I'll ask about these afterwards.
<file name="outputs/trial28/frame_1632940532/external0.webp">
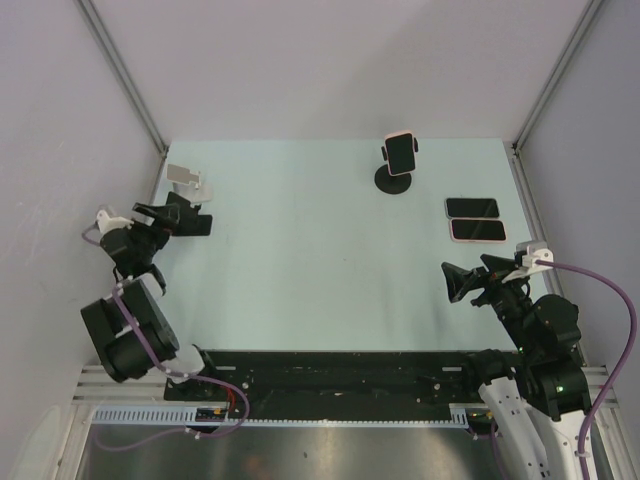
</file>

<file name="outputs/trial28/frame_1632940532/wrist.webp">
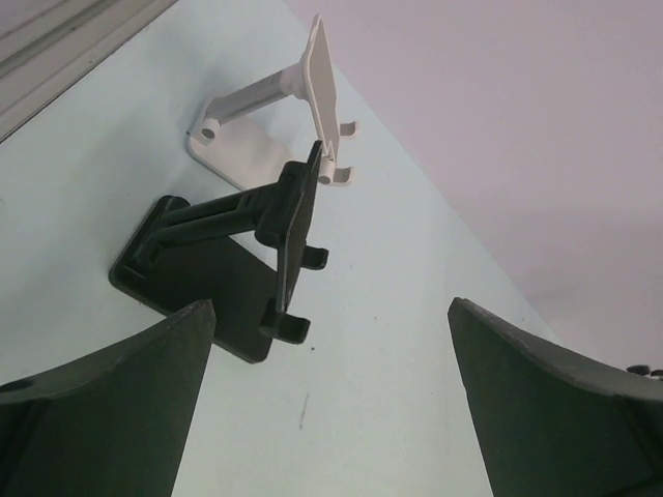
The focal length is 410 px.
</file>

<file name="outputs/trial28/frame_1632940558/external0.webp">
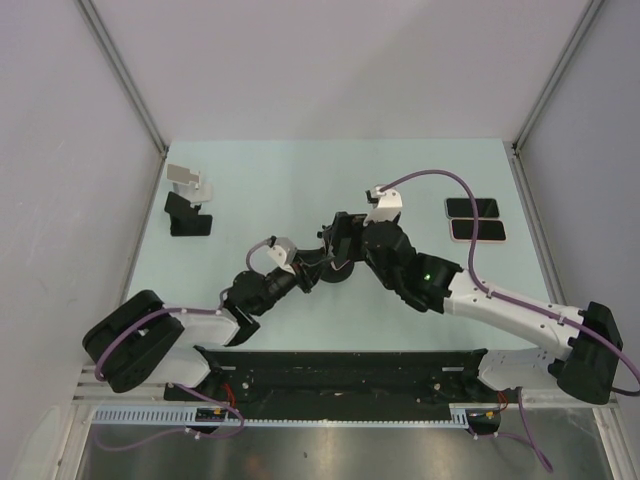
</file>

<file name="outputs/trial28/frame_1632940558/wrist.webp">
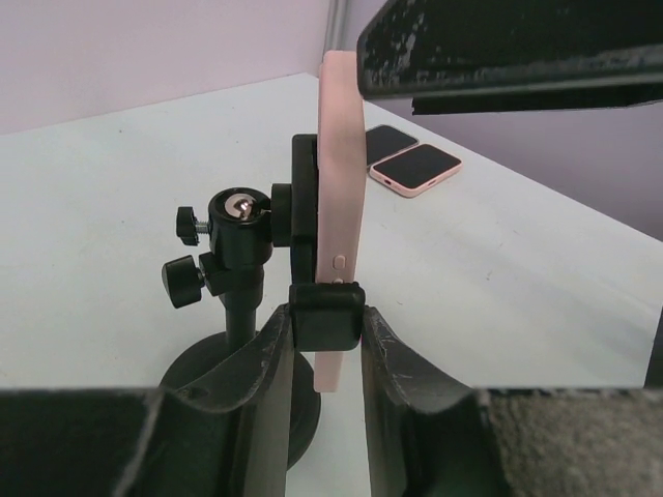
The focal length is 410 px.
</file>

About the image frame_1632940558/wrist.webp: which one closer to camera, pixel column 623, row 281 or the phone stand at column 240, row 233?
Closer: the phone stand at column 240, row 233
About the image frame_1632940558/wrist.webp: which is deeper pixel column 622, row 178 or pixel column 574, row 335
pixel column 622, row 178
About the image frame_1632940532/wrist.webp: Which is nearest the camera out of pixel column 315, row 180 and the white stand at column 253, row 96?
The nearer one is pixel column 315, row 180.
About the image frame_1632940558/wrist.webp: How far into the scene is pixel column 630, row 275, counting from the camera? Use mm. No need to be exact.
I'd say 478 mm.
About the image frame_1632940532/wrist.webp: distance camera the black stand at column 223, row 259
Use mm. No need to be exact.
The depth is 274 mm.
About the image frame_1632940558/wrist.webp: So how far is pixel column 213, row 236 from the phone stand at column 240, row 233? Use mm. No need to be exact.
Close to 15 mm.
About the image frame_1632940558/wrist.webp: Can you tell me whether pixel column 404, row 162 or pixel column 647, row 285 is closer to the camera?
That would be pixel column 647, row 285.
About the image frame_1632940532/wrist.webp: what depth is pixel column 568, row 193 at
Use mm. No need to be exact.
Approximately 555 mm.
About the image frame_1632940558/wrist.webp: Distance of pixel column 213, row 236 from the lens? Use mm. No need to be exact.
It's 185 mm away.
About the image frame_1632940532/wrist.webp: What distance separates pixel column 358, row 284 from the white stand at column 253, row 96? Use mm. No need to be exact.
That's roughly 197 mm.
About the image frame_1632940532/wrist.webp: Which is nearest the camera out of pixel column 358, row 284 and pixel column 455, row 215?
The closer one is pixel column 358, row 284.
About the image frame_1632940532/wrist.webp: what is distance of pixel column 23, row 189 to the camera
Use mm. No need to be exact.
The camera is 207 mm from pixel column 23, row 189.
